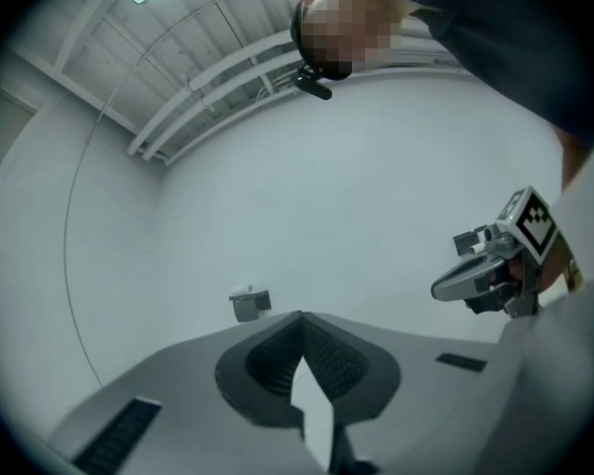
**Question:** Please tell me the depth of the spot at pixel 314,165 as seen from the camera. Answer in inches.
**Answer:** 33.1

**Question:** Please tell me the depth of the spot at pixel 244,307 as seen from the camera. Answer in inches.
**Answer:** 26.3

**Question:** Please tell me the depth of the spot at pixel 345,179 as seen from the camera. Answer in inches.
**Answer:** 30.4

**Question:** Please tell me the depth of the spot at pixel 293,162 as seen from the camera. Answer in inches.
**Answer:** 34.8

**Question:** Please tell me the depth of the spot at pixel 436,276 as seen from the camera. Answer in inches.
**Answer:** 21.6

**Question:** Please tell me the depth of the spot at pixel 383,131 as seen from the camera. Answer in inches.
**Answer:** 30.1

